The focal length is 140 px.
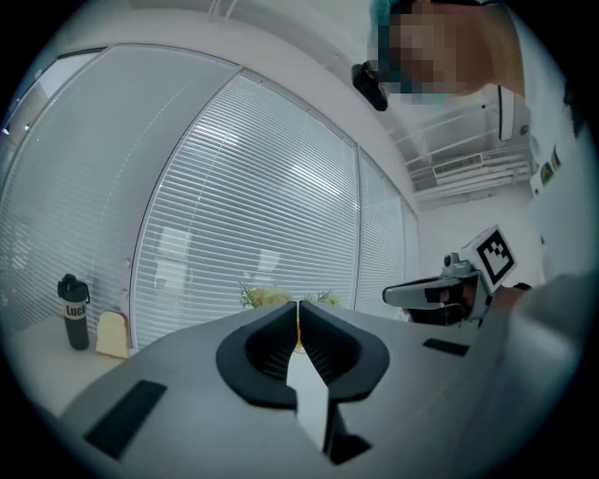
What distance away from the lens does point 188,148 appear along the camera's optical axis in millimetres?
400

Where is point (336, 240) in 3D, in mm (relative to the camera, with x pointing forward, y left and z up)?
(783, -211, -27)

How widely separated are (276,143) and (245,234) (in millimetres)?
488

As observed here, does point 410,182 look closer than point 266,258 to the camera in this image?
No

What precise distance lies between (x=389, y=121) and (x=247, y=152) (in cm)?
264.2

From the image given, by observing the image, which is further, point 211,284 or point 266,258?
point 266,258

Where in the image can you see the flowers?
(267, 297)

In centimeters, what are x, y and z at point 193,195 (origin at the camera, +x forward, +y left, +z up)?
(41.2, 36.7, 14.0)

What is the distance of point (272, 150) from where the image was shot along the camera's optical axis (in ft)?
2.031

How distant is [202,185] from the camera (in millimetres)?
433

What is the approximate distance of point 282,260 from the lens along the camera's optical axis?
1.916ft

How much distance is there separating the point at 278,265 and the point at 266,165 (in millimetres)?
448

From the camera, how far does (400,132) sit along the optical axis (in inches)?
72.96

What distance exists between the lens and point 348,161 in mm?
984

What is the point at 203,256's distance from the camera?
0.416 meters

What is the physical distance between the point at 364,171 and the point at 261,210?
100.6 centimetres

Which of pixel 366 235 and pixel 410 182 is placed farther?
pixel 410 182

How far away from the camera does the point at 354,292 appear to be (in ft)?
2.712
